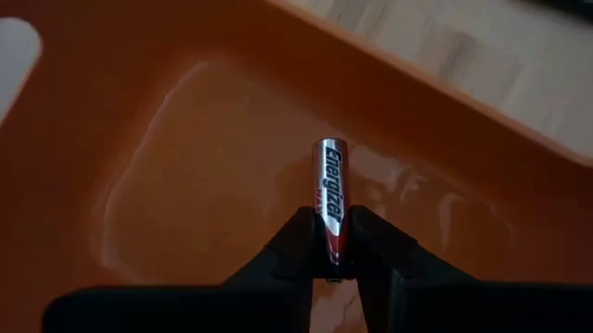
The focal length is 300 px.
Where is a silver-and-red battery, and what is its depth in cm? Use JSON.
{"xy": [330, 148], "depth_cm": 10.8}
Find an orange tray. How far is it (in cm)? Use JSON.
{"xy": [183, 93], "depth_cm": 14.3}
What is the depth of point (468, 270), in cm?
13.1
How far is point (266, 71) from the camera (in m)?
0.14
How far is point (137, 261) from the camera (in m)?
0.14
